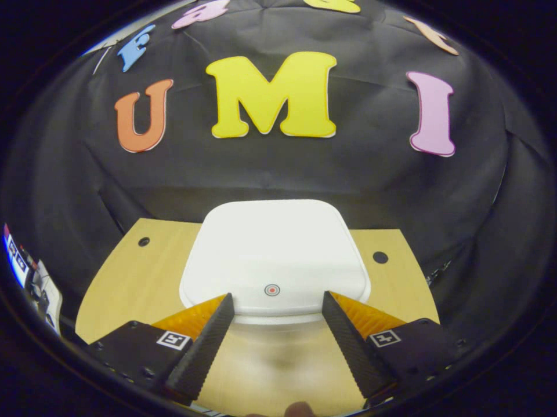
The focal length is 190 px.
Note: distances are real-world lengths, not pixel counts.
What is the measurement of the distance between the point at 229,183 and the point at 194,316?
496mm

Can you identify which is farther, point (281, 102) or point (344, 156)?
point (344, 156)

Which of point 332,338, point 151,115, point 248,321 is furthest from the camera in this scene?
point 151,115

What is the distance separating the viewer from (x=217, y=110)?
429 millimetres

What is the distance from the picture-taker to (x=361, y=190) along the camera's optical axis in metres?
0.510

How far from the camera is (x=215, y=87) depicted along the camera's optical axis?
1.273ft

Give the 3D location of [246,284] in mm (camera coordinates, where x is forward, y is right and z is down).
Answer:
(158, -30, 80)

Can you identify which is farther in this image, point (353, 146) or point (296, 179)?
point (296, 179)

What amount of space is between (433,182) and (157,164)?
91.9cm

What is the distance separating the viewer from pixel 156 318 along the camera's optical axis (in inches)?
12.97

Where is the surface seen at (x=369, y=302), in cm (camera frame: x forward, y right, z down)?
(39.0, 24.2, 28.0)

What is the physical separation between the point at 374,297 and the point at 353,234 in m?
0.270

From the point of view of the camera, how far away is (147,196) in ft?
1.988

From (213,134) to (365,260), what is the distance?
625 mm

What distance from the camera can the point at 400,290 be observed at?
15.82 inches

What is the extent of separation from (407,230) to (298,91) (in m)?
0.655

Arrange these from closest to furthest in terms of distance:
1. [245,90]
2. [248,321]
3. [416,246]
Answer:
1. [248,321]
2. [245,90]
3. [416,246]

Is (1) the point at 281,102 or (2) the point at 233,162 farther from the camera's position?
(2) the point at 233,162

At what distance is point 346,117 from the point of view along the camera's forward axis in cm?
40.0

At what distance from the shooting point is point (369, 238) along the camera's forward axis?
589mm

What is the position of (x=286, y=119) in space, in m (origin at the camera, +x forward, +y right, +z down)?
(0.430, 0.020, -0.261)

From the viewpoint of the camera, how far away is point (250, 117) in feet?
1.431

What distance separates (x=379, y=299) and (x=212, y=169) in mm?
646
